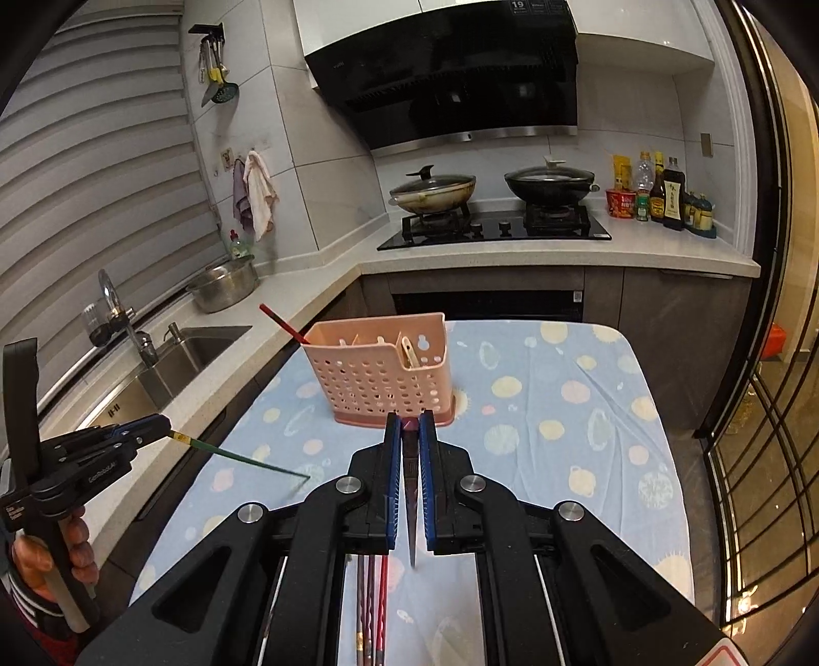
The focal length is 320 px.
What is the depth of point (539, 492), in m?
0.31
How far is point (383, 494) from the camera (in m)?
0.07
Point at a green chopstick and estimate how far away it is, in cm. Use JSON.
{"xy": [282, 470], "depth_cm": 39.6}
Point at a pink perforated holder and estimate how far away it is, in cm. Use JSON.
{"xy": [368, 380], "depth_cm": 40.1}
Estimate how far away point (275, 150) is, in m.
0.82
